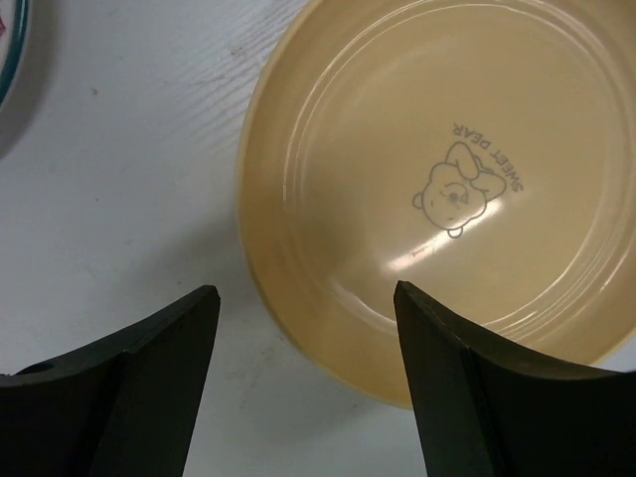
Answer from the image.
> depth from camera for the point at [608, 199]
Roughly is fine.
about 19cm
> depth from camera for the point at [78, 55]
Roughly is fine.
about 15cm
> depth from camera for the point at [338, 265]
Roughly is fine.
about 18cm
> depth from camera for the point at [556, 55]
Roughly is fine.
about 16cm
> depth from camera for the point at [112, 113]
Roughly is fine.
about 16cm
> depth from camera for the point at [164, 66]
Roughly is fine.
about 16cm
